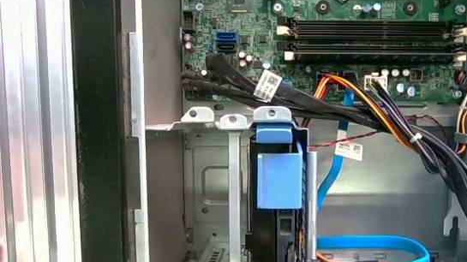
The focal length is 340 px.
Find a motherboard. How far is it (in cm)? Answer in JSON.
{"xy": [362, 10], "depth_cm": 28.6}
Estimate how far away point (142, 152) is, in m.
0.15
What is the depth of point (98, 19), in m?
0.14
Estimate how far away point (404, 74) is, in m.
0.28
